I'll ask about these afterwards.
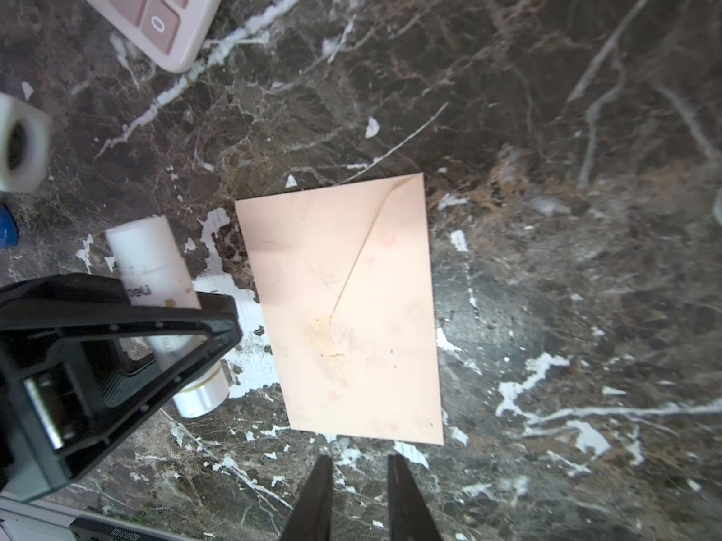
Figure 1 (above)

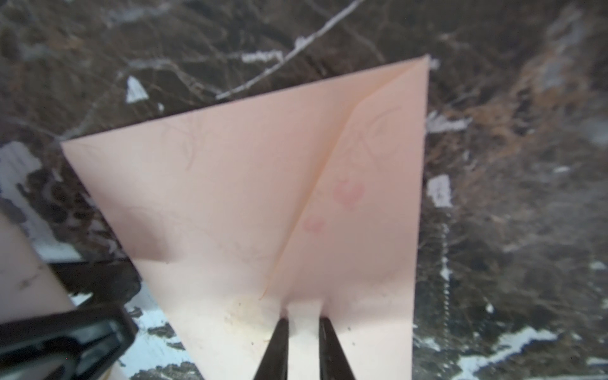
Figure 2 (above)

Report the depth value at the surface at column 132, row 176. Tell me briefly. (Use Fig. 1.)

Maybe 19.6 centimetres.

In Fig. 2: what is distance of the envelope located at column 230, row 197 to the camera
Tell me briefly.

Approximately 7.1 centimetres.

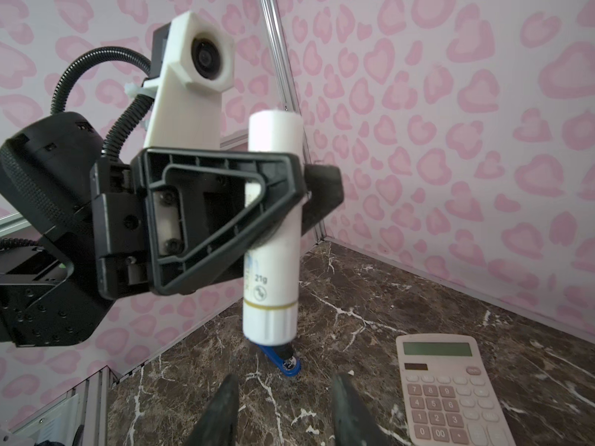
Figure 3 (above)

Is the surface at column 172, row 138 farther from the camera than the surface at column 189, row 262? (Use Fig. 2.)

Nope.

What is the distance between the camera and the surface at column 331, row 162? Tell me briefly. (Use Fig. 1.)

The camera is 16.0 centimetres from the surface at column 331, row 162.

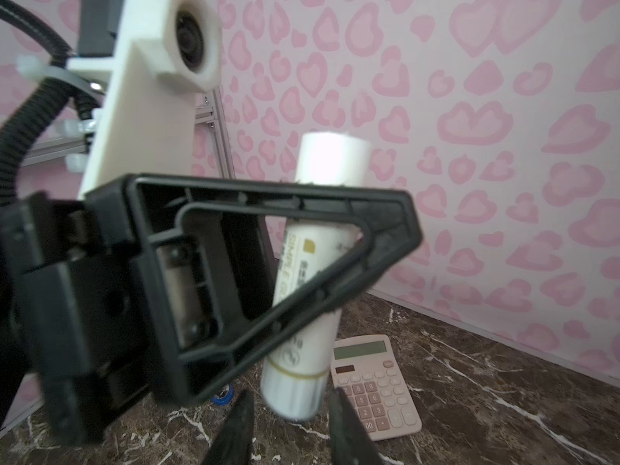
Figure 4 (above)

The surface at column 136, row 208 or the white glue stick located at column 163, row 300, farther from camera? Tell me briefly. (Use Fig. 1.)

The farther one is the surface at column 136, row 208.

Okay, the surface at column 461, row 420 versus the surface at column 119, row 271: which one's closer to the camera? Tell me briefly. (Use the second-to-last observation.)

The nearer one is the surface at column 119, row 271.

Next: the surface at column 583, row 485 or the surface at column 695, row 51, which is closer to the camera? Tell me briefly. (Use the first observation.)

The surface at column 695, row 51, it seems.

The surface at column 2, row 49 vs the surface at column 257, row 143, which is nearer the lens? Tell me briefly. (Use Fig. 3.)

The surface at column 257, row 143 is nearer the lens.

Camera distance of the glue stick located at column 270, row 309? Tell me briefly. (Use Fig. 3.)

Roughly 10.0 centimetres.

